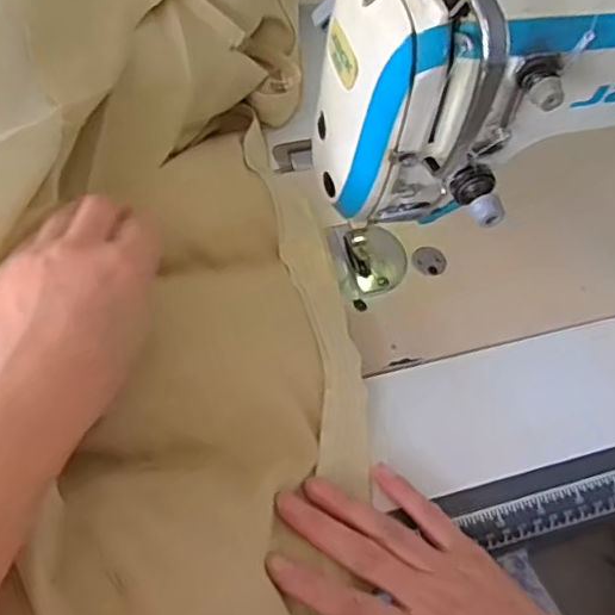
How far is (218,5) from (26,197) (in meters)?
0.229

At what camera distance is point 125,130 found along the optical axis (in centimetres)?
43.7

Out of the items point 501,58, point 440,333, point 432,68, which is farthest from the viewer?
point 440,333

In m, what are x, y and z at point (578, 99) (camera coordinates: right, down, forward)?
(0.137, -0.107, 0.341)

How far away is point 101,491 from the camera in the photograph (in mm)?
341

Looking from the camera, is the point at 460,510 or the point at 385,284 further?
the point at 385,284

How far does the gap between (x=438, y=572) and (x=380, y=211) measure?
0.196 metres

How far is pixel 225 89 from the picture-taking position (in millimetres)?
481

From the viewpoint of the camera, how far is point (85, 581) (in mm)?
314

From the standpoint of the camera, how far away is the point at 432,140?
34.6cm

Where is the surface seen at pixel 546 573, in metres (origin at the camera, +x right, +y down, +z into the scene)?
(0.379, 0.415, 1.144)

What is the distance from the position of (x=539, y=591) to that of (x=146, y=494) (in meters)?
0.364

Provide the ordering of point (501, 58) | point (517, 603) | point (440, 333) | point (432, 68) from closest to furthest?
point (501, 58), point (432, 68), point (517, 603), point (440, 333)

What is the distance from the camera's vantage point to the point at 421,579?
0.370m

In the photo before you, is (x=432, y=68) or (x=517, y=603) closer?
(x=432, y=68)

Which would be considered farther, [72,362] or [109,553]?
[109,553]

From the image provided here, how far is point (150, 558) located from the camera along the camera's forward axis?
320 mm

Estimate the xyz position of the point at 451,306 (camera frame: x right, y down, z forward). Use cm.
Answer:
(9.9, -0.3, 48.0)

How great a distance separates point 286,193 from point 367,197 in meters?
0.113

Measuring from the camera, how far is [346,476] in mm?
406

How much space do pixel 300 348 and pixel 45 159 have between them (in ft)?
0.579

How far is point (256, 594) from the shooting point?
0.342m

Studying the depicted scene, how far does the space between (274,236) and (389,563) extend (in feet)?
0.696
